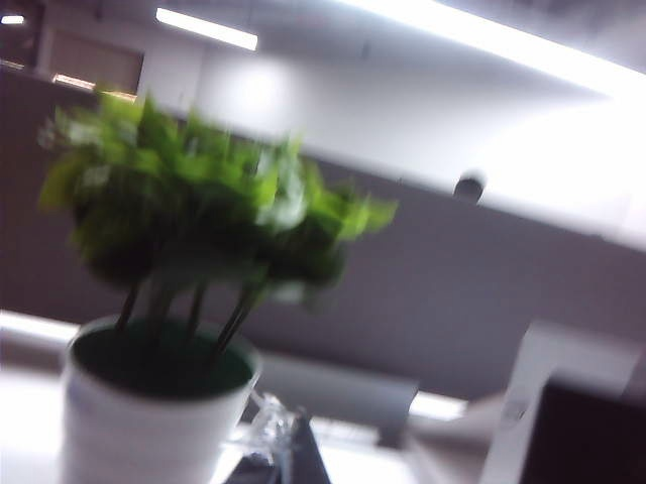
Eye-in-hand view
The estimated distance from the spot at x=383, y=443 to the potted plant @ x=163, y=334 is 13.7 inches.
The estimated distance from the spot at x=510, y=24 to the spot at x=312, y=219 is 125.0 inches.
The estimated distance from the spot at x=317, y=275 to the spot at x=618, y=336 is 25.4 inches.
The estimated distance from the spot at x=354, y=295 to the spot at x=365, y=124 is 120.6 inches.
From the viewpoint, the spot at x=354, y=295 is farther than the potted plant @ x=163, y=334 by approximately 10.6 inches.
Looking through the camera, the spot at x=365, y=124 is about 141.0 inches away.
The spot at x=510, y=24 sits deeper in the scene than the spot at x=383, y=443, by 91.8 inches.
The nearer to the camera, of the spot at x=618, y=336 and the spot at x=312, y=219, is the spot at x=312, y=219.
